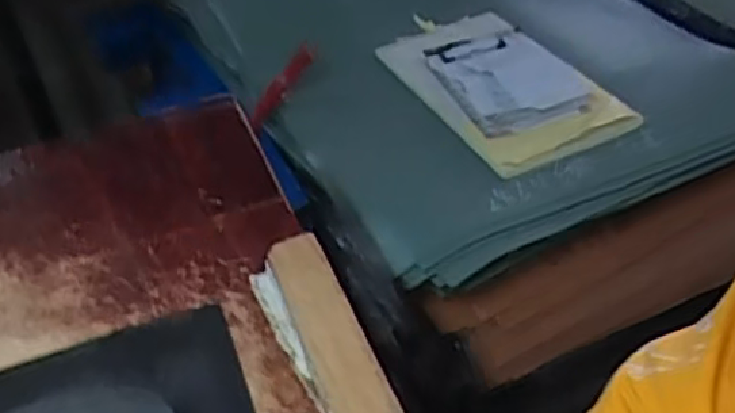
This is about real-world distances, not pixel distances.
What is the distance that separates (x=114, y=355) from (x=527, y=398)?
0.621m

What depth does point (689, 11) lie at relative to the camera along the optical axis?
1.364 m

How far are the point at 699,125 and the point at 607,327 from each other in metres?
0.285

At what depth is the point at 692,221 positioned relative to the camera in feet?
3.328

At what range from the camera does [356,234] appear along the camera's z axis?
3.571ft

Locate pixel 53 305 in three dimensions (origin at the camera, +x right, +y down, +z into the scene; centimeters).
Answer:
(-20.8, 6.5, 57.2)

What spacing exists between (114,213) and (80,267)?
0.059 meters

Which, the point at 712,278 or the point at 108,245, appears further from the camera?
the point at 712,278

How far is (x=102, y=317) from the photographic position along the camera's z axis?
557 millimetres

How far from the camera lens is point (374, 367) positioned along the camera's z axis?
49.1 centimetres

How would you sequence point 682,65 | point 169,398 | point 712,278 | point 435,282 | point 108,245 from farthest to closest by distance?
point 682,65 > point 712,278 > point 435,282 > point 108,245 > point 169,398

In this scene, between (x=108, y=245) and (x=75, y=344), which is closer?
(x=75, y=344)

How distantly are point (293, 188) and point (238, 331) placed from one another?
23.76 inches

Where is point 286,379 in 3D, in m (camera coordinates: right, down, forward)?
(-0.048, 0.103, 0.510)

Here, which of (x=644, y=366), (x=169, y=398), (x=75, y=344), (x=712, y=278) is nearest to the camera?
(x=644, y=366)

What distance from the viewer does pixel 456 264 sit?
3.025ft

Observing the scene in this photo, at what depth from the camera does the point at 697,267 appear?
1018mm

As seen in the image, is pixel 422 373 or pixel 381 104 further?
pixel 381 104

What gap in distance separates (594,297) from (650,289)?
3.00 inches

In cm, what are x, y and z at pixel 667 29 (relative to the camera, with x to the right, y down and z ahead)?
(46.5, -27.4, 128.0)

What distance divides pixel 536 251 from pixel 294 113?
45.2cm

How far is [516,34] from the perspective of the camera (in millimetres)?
1252

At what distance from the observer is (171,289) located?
57.5 cm
